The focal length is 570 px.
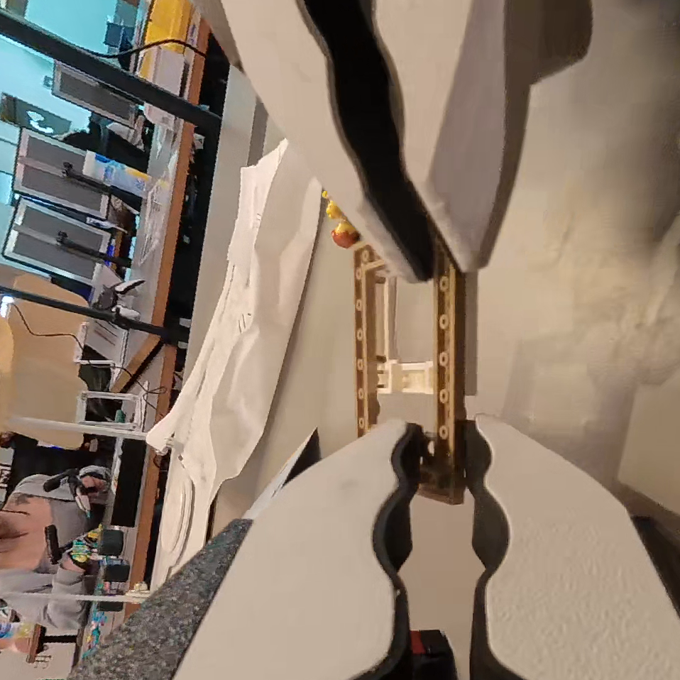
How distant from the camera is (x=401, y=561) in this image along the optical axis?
0.10 m

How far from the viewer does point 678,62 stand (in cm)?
15.8

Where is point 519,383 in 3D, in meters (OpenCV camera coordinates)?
(0.058, 0.015, 0.176)

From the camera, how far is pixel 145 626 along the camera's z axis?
0.246 ft

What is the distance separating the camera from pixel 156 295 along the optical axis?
1805mm

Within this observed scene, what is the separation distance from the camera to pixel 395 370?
0.15 meters

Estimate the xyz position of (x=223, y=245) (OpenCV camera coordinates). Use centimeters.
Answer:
(-10.5, -8.1, 62.3)

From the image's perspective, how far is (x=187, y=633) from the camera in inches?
2.86

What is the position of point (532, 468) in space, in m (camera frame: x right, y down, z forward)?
(0.036, 0.024, 0.099)

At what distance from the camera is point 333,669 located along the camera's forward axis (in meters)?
0.06

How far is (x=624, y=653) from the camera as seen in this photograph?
6.0 cm

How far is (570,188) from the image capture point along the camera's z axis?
183 mm
